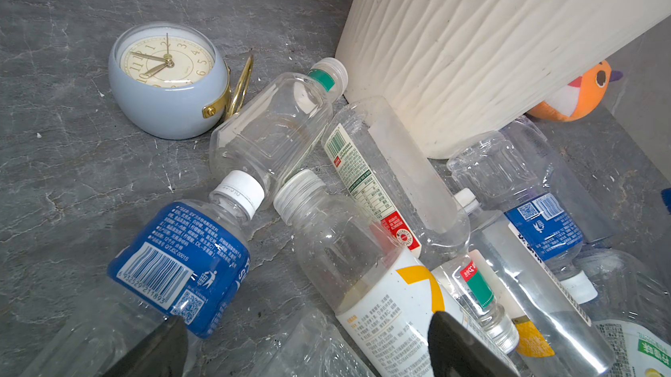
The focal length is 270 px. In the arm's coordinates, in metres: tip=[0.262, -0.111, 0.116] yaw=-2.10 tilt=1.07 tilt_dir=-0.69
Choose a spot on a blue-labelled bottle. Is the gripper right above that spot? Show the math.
Blue-labelled bottle: at (183, 262)
Spot straight below the gripper: (261, 351)
Gap right in the picture: about -0.051 m
Gap up in the picture: about 0.032 m
Picture right, in the arm's axes = (cos(yaw), sin(yaw)) = (cos(-2.10), sin(-2.10)) = (-0.505, -0.863)
Picture up, in the arm's axes = (-sin(yaw), cos(yaw)) = (0.863, -0.505)
Move = gap right * picture right + gap up * picture up = -0.051 * (-0.505, -0.863) + 0.032 * (0.863, -0.505) = (0.053, 0.028) m
Goal = tip + move = (0.262, -0.111) + (0.053, 0.028) = (0.315, -0.083) m
Distance to move = sqrt(0.053^2 + 0.028^2) = 0.060 m
Lined up (within 0.02 m)? 0.060 >= 0.02, so no
